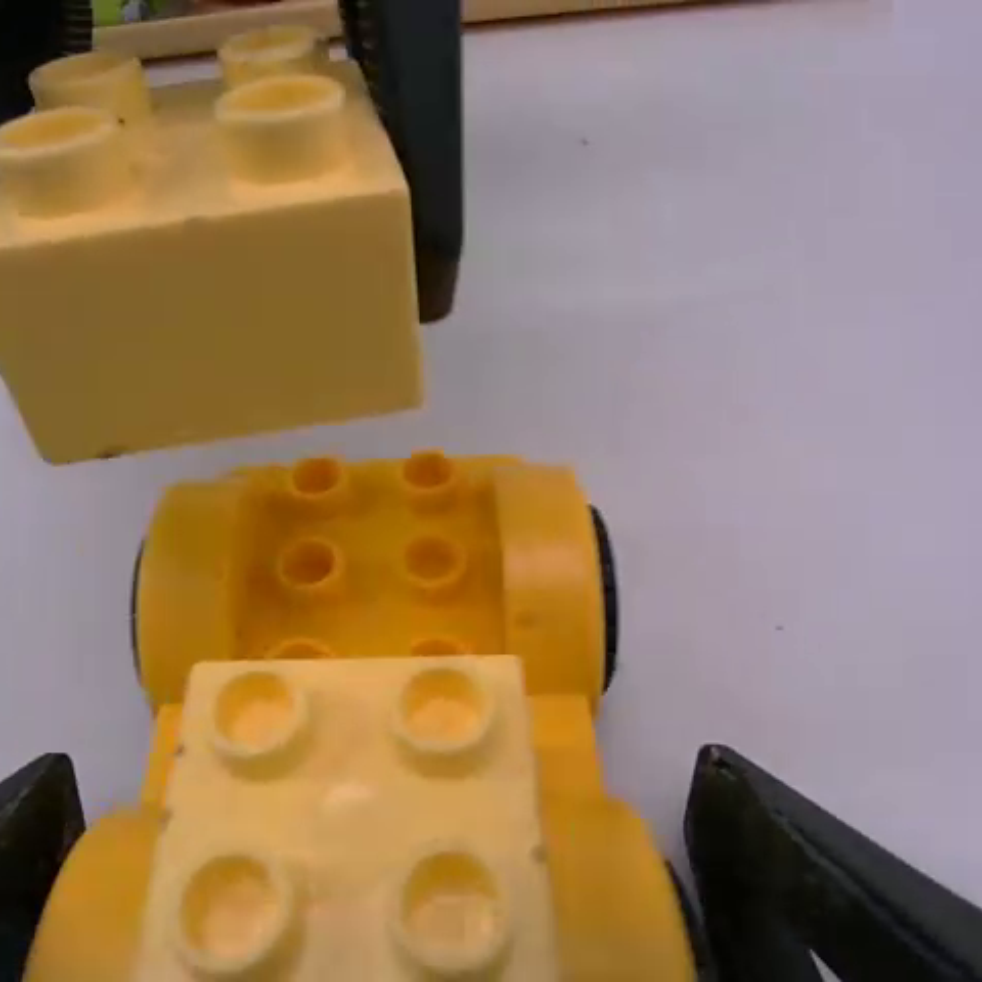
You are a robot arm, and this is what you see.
What distance lies between the pale yellow block at pixel [352, 833] and the tips of the gripper?
A) 1.3 centimetres
B) 3.3 centimetres
C) 2.1 centimetres
D) 0.8 centimetres
Answer: B) 3.3 centimetres
